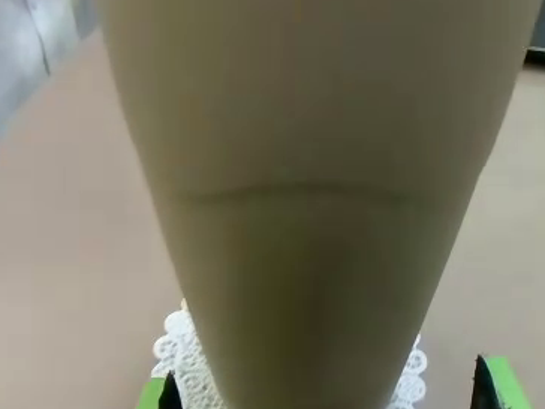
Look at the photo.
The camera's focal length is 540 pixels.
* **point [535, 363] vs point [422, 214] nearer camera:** point [422, 214]
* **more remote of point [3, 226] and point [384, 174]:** point [3, 226]
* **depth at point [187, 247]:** 11.1cm
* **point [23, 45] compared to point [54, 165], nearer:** point [54, 165]
